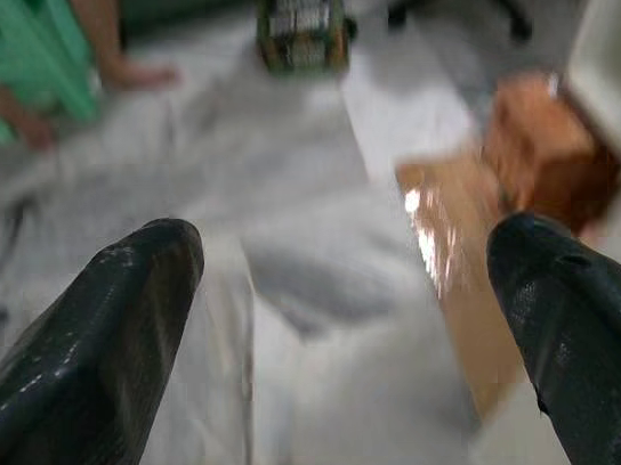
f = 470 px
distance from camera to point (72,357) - 6 cm
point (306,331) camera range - 90 cm
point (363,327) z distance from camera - 89 cm
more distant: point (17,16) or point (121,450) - point (17,16)
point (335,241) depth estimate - 100 cm
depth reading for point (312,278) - 96 cm
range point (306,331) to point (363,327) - 11 cm
